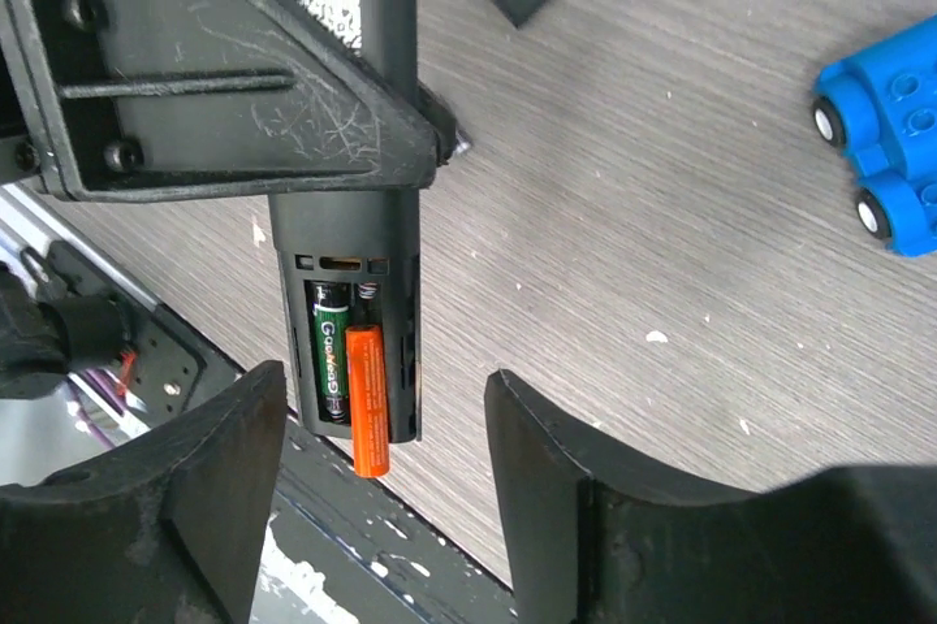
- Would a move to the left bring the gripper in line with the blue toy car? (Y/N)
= N
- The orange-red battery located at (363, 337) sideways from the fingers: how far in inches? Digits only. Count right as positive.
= -0.2
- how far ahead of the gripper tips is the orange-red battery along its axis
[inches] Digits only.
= 0.4
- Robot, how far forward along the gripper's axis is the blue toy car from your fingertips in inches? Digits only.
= 5.5
